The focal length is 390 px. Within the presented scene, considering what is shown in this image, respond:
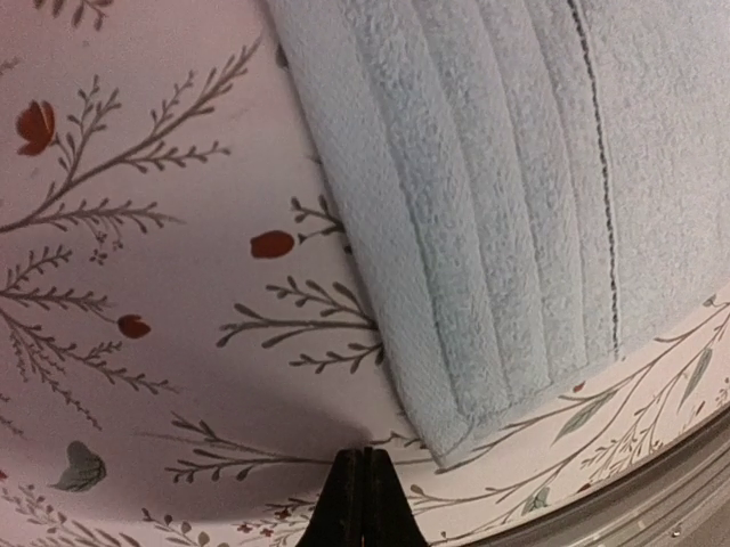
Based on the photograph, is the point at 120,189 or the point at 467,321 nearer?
the point at 120,189

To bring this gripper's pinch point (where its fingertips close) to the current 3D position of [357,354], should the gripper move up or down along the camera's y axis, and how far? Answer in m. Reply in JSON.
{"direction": "up", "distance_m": 0.032}

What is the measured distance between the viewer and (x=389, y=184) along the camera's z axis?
7.9cm

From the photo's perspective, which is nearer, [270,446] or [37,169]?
[37,169]

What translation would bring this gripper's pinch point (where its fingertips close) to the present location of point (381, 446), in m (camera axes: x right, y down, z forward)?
(0.005, -0.005, 0.002)

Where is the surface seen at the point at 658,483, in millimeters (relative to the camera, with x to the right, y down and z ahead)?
(170, 124, 153)

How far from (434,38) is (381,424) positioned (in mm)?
92

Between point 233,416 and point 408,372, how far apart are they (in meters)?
0.044

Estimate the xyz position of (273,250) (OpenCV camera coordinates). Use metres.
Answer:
(-0.018, -0.004, 0.077)

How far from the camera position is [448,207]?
83mm

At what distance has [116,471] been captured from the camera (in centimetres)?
8.2

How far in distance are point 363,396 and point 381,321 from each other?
0.065ft

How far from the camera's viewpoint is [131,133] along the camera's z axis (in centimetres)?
6.5

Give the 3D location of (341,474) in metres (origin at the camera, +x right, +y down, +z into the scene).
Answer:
(-0.004, 0.045, 0.077)

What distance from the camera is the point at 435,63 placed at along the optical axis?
0.074 meters

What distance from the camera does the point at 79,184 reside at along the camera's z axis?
0.213 feet

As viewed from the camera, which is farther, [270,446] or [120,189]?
[270,446]

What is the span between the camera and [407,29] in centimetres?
7.1

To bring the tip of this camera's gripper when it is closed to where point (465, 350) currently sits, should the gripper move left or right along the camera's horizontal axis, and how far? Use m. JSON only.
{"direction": "right", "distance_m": 0.026}

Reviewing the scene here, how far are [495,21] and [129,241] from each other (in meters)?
0.094

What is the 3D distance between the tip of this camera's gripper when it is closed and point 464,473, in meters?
0.035

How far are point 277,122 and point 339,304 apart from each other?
0.040m

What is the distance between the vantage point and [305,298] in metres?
0.081

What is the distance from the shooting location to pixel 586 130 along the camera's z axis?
3.38 inches

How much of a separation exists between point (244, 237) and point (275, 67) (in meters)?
0.035
